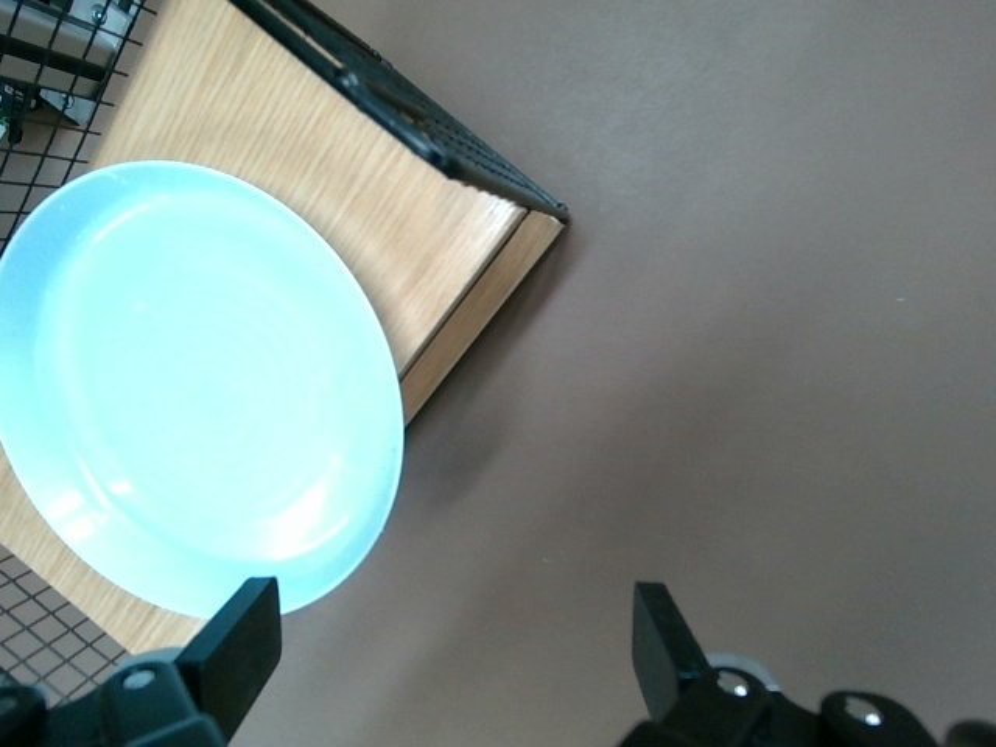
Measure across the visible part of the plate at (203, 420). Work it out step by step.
Physical span ~ 18.3 cm
Edge pixels: (201, 167), (201, 615)
Span in pixels = 615 - 167 = 448 px
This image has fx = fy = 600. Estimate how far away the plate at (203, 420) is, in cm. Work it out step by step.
Depth = focal length * physical span / span in pixels = 600 * 18.3 / 448 = 24.5 cm
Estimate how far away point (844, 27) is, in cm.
31.2
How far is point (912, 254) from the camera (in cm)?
32.8
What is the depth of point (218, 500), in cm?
26.1
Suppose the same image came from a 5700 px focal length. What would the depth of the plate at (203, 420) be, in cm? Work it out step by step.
Depth = focal length * physical span / span in pixels = 5700 * 18.3 / 448 = 232.8 cm
